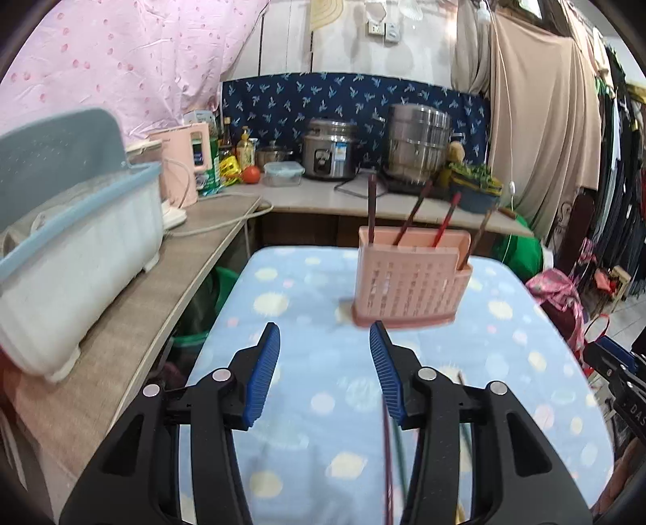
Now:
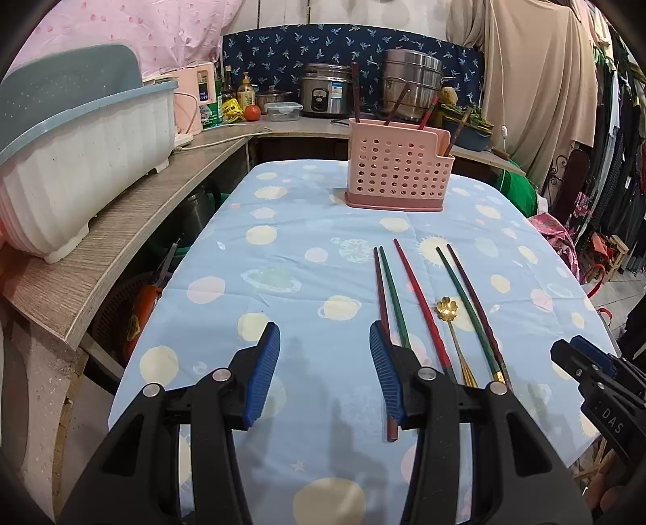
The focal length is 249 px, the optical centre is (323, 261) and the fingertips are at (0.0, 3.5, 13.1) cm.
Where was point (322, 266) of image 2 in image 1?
[329, 418]
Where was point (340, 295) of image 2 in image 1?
[347, 451]
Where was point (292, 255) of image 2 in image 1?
[297, 404]
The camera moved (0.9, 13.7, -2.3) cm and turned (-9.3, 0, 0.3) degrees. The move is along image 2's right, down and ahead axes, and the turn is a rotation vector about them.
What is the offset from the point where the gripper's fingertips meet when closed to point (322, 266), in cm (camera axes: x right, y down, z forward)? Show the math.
Same point in image 1: (329, 418)
Lens distortion: too large to triangulate
Depth ≈ 30.2 cm
Right of the camera = (x - centre x) * depth / focal length = (322 - 323) * 30.2 / 249 = -0.1 cm
Down from the camera = (y - centre y) * depth / focal length = (266 - 261) * 30.2 / 249 = 0.6 cm
Offset = (right, down, depth) - fingertips = (-0.1, 0.6, 30.2) - (0.0, 3.5, 13.1) = (-0.1, -2.9, 17.1) cm
Is that point where the fingertips would close? no
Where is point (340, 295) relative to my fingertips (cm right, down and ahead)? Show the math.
Same point in image 1: (347, 451)
Lens distortion: too large to triangulate
Depth ≈ 26.9 cm
Right of the camera = (x - centre x) * depth / focal length = (340 - 323) * 26.9 / 249 = 1.8 cm
Down from the camera = (y - centre y) * depth / focal length = (295 - 261) * 26.9 / 249 = 3.7 cm
Offset = (right, down, depth) - fingertips = (1.8, 3.7, 26.9) - (0.0, 3.5, 13.1) = (1.8, 0.2, 13.8) cm
Is that point where the fingertips would close? no
